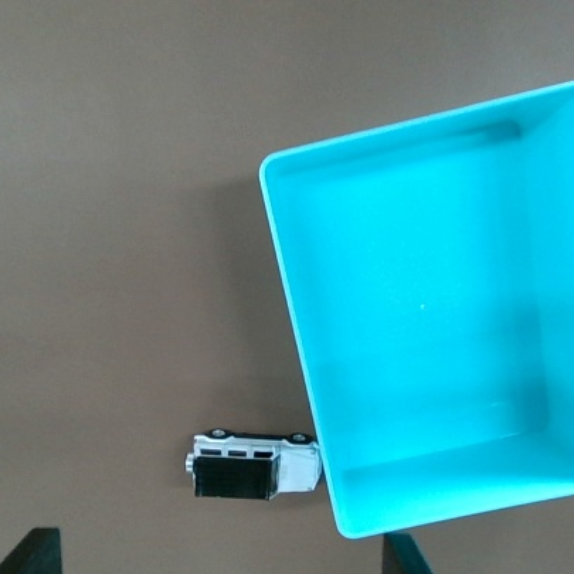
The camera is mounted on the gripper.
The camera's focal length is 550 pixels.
(1) How far is the fingertip position from the white jeep toy, in centimeters?
Solution: Roughly 35.4 cm.
